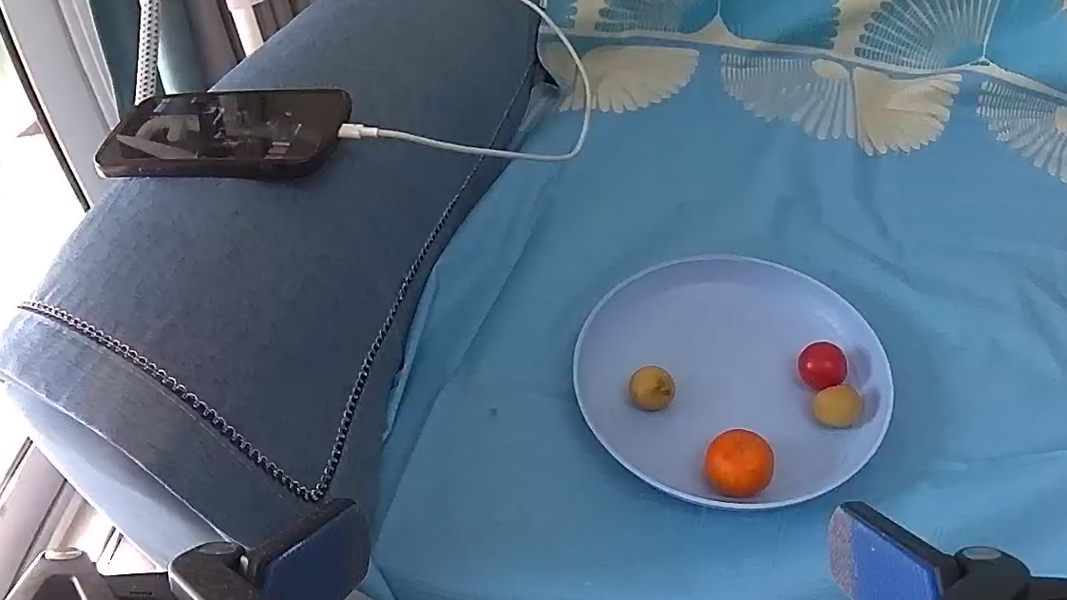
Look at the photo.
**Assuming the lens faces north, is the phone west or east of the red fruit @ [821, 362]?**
west

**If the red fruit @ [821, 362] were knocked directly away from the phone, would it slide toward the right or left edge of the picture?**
right

